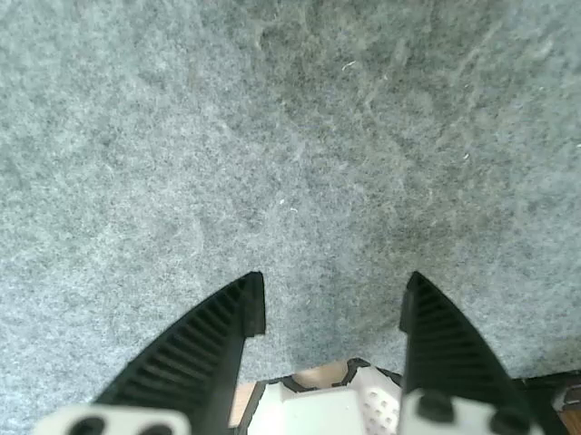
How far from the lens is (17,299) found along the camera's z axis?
20.3cm

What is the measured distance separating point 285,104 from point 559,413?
27.8cm

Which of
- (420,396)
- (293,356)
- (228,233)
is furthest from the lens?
(293,356)

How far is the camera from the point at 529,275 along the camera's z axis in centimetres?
21.0

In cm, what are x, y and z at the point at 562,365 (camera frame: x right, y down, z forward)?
(16.7, 9.0, 25.1)

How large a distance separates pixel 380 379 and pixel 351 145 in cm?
14.3

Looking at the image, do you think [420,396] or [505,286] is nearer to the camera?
[420,396]

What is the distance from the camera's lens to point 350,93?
15.7cm

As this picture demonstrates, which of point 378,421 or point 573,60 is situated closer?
point 573,60

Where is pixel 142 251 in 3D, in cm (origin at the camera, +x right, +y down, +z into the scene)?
(-6.8, 1.6, 19.1)

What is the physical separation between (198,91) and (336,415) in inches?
6.94

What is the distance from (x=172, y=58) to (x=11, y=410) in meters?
0.241

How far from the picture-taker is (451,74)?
0.156 metres

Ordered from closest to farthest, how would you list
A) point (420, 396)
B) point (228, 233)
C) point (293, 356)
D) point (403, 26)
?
point (420, 396) < point (403, 26) < point (228, 233) < point (293, 356)

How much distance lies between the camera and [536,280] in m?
0.213

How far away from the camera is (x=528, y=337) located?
23.6cm

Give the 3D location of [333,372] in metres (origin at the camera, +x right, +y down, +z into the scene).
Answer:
(0.027, 0.093, 0.247)

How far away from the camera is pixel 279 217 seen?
0.185 meters

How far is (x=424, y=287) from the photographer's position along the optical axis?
11.8cm

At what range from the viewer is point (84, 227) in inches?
7.24

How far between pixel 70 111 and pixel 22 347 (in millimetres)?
142

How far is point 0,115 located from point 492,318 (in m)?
0.251

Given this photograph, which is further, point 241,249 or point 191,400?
point 241,249
